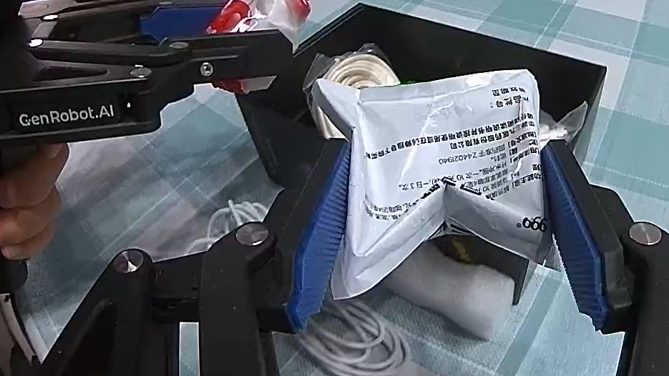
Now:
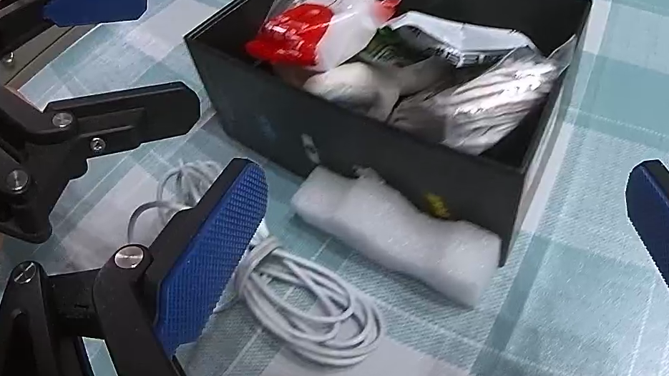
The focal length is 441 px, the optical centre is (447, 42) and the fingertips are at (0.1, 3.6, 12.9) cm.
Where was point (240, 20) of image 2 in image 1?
[283, 76]
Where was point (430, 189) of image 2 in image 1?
[454, 236]
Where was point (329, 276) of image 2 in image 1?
[362, 309]
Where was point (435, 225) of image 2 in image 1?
[458, 268]
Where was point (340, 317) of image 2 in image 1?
[371, 343]
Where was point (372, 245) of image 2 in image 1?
[402, 283]
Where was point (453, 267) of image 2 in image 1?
[472, 304]
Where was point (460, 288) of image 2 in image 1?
[478, 322]
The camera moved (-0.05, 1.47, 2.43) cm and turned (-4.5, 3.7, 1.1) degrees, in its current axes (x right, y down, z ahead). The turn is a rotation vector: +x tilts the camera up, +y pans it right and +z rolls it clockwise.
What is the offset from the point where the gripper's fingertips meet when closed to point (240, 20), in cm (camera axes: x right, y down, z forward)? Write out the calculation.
Same point in image 1: (283, 76)
Lens distortion: too large to triangulate
Depth by eye ≈ 22.2 cm
Right of the camera ≈ -11.4 cm
Down from the camera ≈ -1.2 cm
From the fingertips = (right, down, depth) − fingertips = (-11.4, -1.2, 22.2) − (0.1, 3.6, 12.9) = (-11.5, -4.8, 9.3) cm
Would the fingertips close on that exact spot? no
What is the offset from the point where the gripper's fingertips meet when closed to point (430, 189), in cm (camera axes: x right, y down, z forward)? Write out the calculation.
Same point in image 1: (454, 236)
Lens distortion: too large to triangulate
Depth by eye ≈ 15.9 cm
Right of the camera ≈ -0.7 cm
Down from the camera ≈ 5.5 cm
From the fingertips = (right, down, depth) − fingertips = (-0.7, 5.5, 15.9) − (0.1, 3.6, 12.9) = (-0.8, 1.9, 3.0) cm
Would the fingertips close on that exact spot? no
